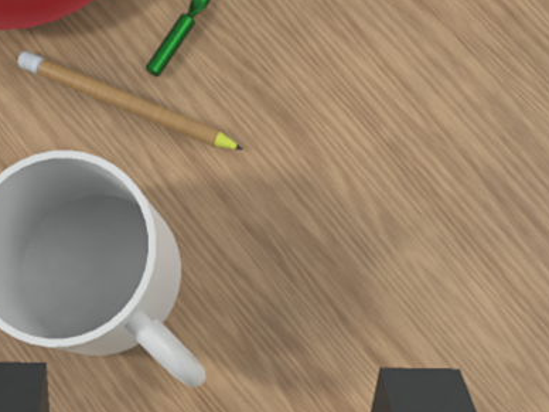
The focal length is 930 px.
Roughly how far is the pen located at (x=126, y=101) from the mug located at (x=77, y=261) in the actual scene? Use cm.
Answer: 8.2
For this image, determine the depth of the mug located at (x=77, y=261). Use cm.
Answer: 43.9
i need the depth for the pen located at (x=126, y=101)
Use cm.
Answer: 45.0
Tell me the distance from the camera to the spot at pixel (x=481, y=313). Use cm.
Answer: 43.2
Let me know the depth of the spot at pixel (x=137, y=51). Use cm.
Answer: 46.4
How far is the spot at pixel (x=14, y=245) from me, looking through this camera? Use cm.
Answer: 42.4
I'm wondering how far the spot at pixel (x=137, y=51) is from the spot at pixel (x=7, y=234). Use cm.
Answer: 11.7
